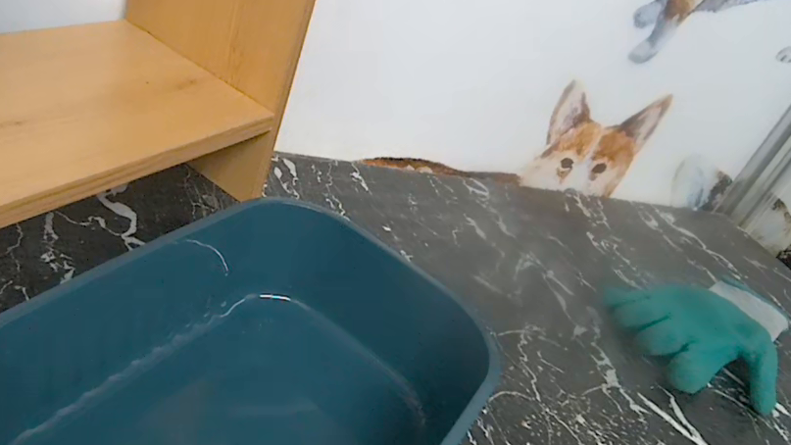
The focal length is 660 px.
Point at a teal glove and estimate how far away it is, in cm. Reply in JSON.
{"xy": [689, 325], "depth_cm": 51.3}
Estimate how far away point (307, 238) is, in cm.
39.1
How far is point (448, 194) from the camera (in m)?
0.601
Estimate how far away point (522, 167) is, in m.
0.695
